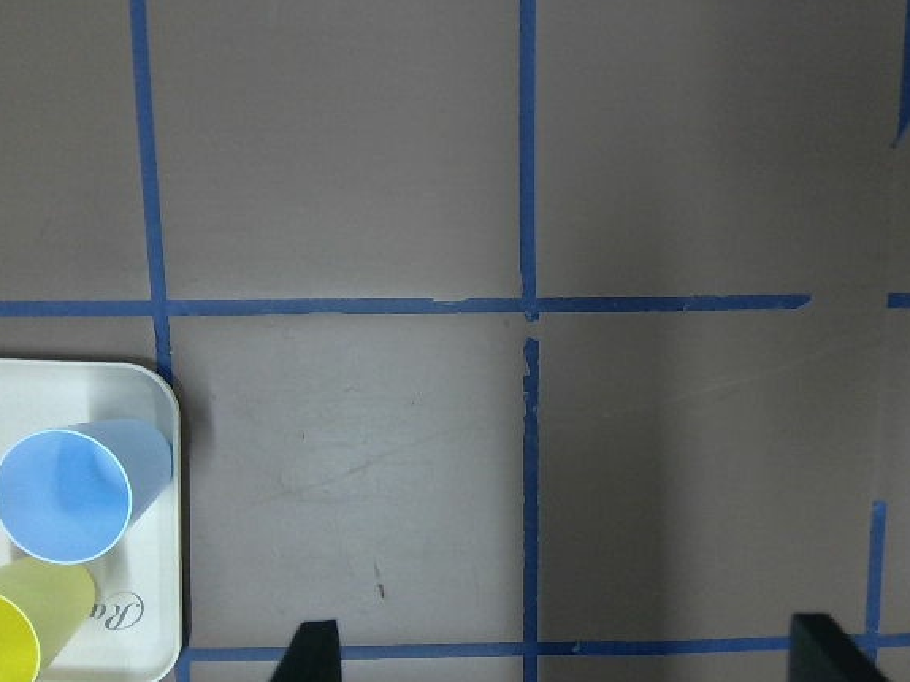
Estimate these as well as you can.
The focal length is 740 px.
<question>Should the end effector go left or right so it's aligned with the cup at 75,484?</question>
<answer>left</answer>
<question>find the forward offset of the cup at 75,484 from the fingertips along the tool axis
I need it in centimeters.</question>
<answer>29.7</answer>
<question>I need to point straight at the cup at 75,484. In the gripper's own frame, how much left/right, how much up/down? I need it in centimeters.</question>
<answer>left 28.5, down 4.9</answer>
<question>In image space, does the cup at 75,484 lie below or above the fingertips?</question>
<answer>above</answer>
